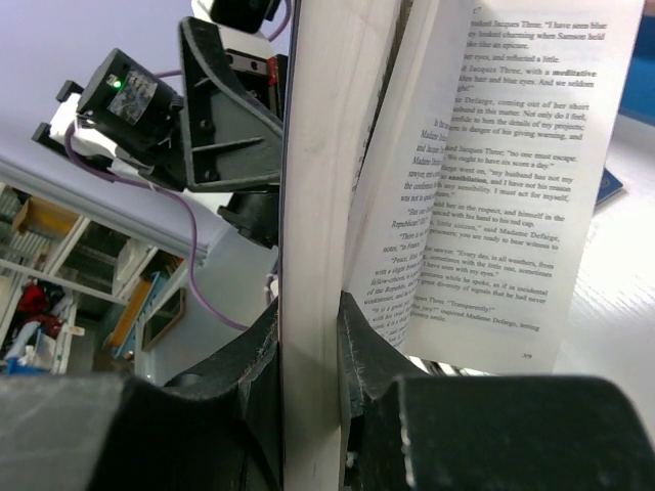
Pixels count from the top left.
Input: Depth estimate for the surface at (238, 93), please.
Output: In this image, the depth of the surface at (238, 93) is roughly 22.5 centimeters.
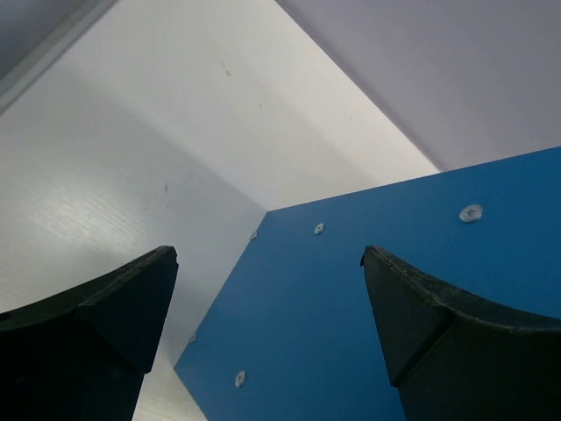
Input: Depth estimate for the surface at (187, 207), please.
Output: In this image, the depth of the surface at (187, 207) is roughly 36.8 centimeters.
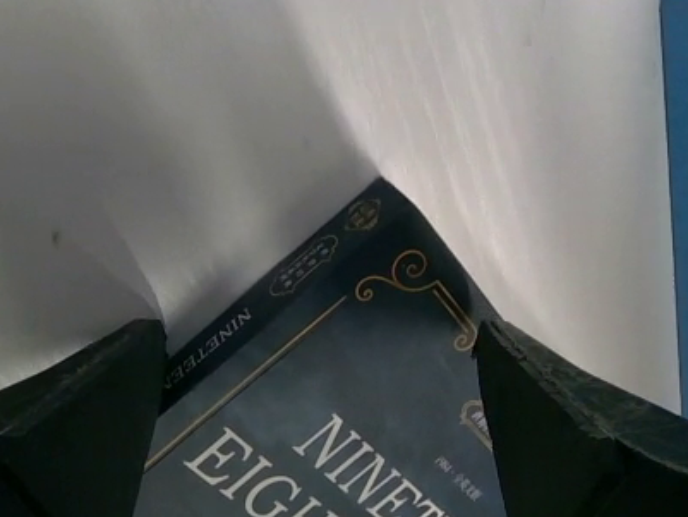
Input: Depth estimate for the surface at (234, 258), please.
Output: In this image, the depth of the surface at (234, 258) is roughly 14.5 centimeters.
